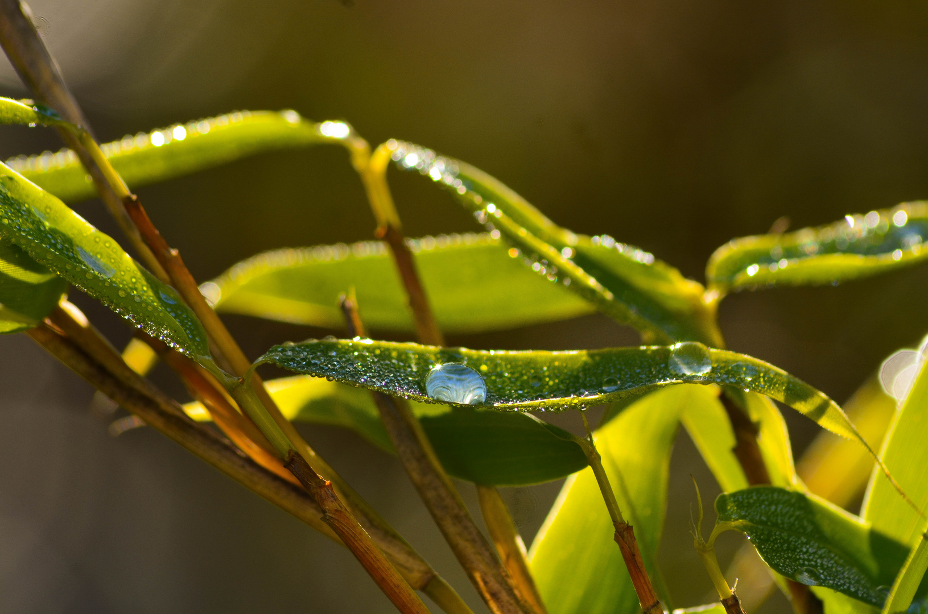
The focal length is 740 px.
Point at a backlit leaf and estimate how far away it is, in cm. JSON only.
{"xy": [445, 431], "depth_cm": 8.5}
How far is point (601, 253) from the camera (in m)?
0.101
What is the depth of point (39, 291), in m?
0.074
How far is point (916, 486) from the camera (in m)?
0.080
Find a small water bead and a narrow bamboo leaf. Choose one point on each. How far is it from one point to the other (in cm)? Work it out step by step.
Small water bead: pixel (456, 384), depth ≈ 6.6 cm
Narrow bamboo leaf: pixel (555, 372), depth ≈ 6.9 cm
Offset across the image ≈ 0.9 cm
Depth offset = 6.9 - 6.6 = 0.3 cm
Total distance = √(offset across the image² + depth offset²) = √(0.9² + 0.3²) = 0.9 cm
